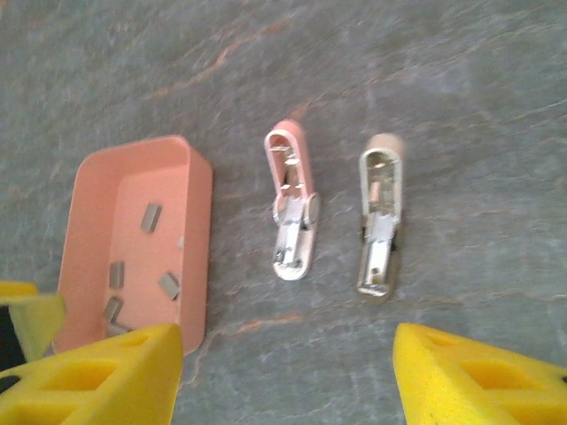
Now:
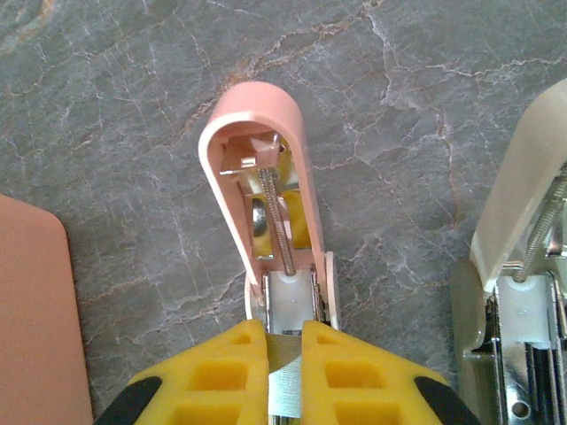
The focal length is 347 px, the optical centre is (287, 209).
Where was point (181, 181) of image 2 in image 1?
[262, 154]
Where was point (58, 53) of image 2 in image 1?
[219, 85]
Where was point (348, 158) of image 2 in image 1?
[339, 156]
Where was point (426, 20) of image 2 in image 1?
[393, 95]
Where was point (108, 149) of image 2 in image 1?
[234, 134]
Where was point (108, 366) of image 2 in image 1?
[214, 231]
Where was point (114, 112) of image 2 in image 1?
[239, 117]
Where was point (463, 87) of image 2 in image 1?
[401, 130]
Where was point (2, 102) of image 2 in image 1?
[191, 105]
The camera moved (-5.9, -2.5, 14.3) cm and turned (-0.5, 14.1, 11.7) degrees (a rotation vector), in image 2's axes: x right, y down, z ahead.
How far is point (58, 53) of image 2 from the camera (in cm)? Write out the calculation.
Match in image 1: (219, 85)
Lens distortion: small
Corrected for the turn = (219, 85) rotated by (0.5, -14.1, -11.7) degrees = (96, 97)
Shift in y = 97 - 53 = 44 px
Pixels from centre = 97 - 209 = -112 px
Depth = (focal length * move down - pixels from centre * move ahead) / shift = (347 * (-2.5) - (-112) * 14.3) / 44 = (-867.5 - (-1601.6)) / 44 = 734.1 / 44 = 16.7 cm
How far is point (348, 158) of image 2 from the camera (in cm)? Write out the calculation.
Match in image 1: (339, 156)
Lens distortion: small
Corrected for the turn = (339, 156) rotated by (0.5, -14.1, -11.7) degrees = (242, 152)
Shift in x = 242 - 348 = -106 px
Pixels from centre = 242 - 287 = -45 px
Depth = (focal length * move right - pixels from centre * move ahead) / shift = (347 * (-5.9) - (-45) * 14.3) / (-106) = (-2047.3 - (-643.5)) / (-106) = -1403.8 / (-106) = 13.2 cm
